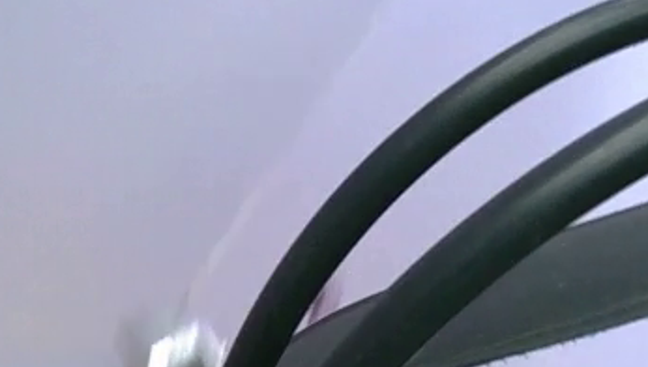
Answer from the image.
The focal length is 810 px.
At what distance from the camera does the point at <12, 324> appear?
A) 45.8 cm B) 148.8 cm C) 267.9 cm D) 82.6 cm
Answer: D)
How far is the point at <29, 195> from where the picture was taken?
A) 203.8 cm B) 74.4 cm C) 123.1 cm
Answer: B)
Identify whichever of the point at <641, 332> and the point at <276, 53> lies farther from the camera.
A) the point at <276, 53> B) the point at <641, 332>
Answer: A)
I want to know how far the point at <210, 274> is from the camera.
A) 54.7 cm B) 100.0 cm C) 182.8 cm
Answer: B)
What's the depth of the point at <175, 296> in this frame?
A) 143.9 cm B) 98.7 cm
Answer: B)
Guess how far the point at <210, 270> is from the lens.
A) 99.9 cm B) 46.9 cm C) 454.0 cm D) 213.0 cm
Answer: A)
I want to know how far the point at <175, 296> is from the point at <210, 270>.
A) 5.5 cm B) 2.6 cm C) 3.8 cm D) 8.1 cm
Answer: A)
